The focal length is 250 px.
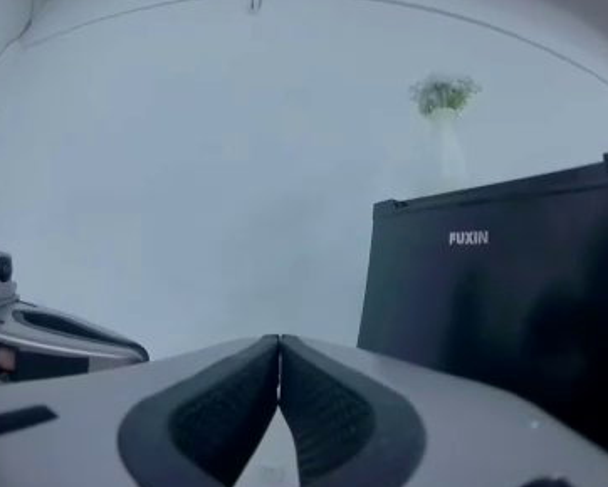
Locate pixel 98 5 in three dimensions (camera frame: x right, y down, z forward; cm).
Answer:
(-112.5, -129.1, 77.2)

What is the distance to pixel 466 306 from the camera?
0.26 meters

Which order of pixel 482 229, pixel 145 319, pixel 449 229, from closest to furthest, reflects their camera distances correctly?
pixel 482 229 < pixel 449 229 < pixel 145 319

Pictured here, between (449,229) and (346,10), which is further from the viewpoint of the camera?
(346,10)

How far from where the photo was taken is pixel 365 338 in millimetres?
436

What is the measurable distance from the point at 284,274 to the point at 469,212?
21.27 inches

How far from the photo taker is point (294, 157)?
743mm

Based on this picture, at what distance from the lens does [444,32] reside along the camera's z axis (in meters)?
0.76

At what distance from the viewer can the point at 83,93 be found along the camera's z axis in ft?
2.49

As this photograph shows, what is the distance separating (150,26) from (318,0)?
754mm

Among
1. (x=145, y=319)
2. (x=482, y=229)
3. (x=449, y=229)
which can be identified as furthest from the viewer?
(x=145, y=319)

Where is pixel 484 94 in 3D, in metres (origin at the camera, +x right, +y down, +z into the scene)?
(0.687, -0.528, 0.750)

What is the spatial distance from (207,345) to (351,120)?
83.7 centimetres

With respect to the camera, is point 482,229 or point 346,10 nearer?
point 482,229

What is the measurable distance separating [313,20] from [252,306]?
1051 mm

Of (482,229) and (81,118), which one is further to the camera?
(81,118)

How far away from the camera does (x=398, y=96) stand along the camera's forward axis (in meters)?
0.75

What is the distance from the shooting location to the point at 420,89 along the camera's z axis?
0.46m

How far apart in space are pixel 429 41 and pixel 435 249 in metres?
0.95

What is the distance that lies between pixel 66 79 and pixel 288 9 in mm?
1105

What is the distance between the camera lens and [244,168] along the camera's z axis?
0.74 meters

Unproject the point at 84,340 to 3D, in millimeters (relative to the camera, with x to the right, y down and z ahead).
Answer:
(-126, 61, 116)

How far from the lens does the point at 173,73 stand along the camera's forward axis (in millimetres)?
755
